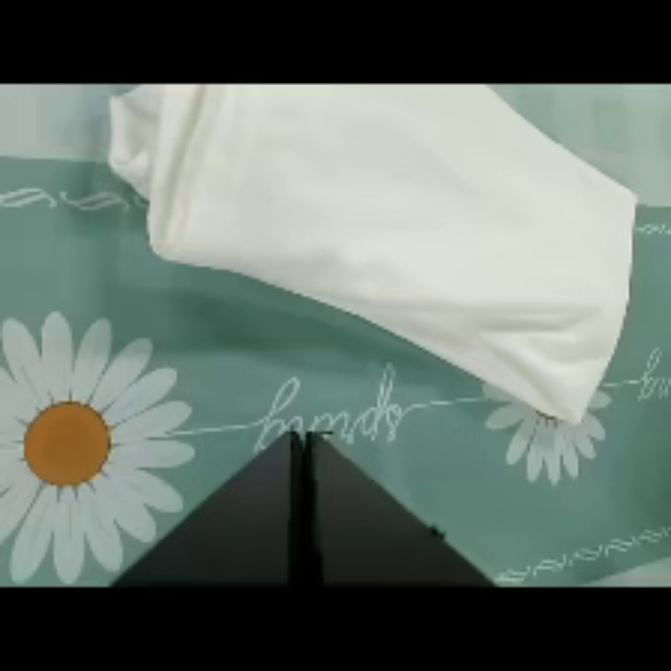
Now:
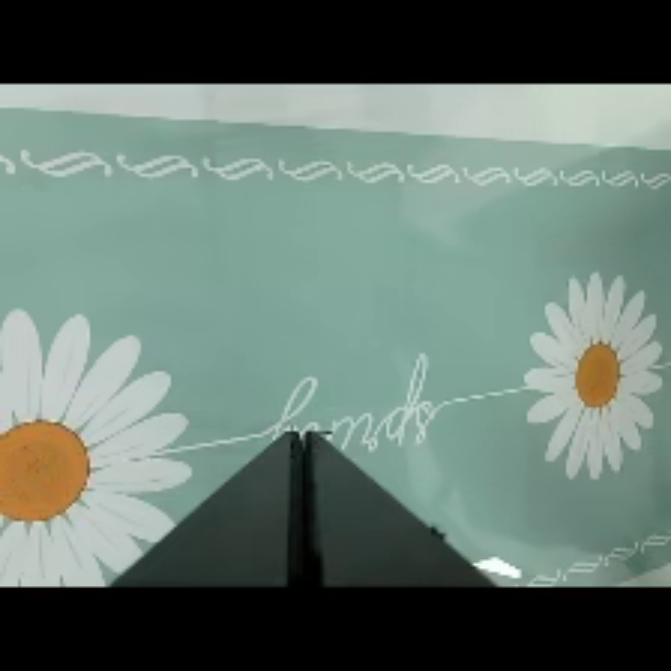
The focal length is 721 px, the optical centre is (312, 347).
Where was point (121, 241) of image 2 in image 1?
[137, 261]
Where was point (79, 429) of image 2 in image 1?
[102, 411]
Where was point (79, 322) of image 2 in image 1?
[103, 324]
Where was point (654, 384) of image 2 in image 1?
[604, 401]
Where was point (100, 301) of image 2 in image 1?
[120, 308]
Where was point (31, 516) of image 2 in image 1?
[62, 481]
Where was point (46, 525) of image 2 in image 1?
[74, 490]
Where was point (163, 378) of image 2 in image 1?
[170, 373]
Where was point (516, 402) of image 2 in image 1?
[476, 410]
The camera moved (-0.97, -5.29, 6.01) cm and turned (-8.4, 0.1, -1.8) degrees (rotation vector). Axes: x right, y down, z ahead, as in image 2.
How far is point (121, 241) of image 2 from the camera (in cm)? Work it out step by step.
Same point in image 1: (137, 261)
Lens distortion: small
With the camera's turn undone = (137, 261) rotated by (8.4, -0.1, 1.8) degrees = (135, 145)
Disparity in y = 145 - 241 = -96 px
Pixels from centre = 145 - 347 = -202 px
Depth = (focal length * move down - pixels from centre * move ahead) / disparity = (721 * (-5.29) - (-202) * 6.01) / (-96) = (-3814.09 - (-1214.02)) / (-96) = -2600.07 / (-96) = 27.1 cm
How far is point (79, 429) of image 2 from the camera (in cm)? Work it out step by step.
Same point in image 1: (102, 411)
Lens distortion: small
With the camera's turn undone = (102, 411) rotated by (8.4, -0.1, 1.8) degrees = (101, 298)
Disparity in y = 298 - 429 = -131 px
Pixels from centre = 298 - 347 = -49 px
Depth = (focal length * move down - pixels from centre * move ahead) / disparity = (721 * (-5.29) - (-49) * 6.01) / (-131) = (-3814.09 - (-294.49)) / (-131) = -3519.6 / (-131) = 26.9 cm
